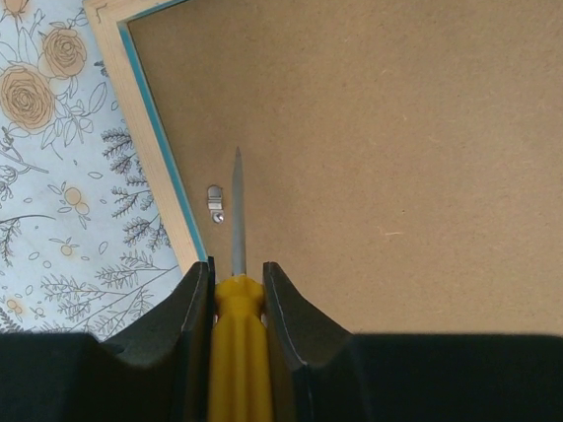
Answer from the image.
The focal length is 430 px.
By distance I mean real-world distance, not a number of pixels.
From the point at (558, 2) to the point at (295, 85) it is 11.4 cm.
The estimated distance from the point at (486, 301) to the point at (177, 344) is 21.3 cm.
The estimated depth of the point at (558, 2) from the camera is 18.5 cm.
